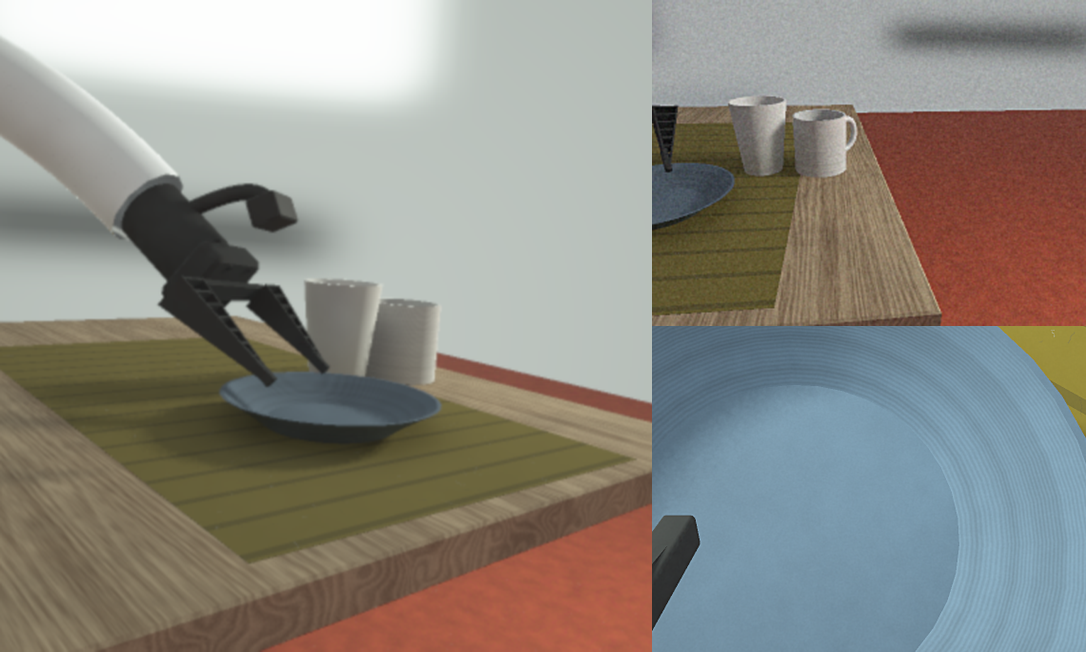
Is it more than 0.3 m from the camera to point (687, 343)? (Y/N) N
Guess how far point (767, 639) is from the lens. approximately 0.149 m
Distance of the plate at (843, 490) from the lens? approximately 0.168 m
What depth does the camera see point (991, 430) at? approximately 0.169 m
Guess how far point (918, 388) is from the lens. approximately 0.178 m
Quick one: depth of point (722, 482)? approximately 0.167 m
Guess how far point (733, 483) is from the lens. approximately 0.167 m
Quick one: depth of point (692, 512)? approximately 0.162 m
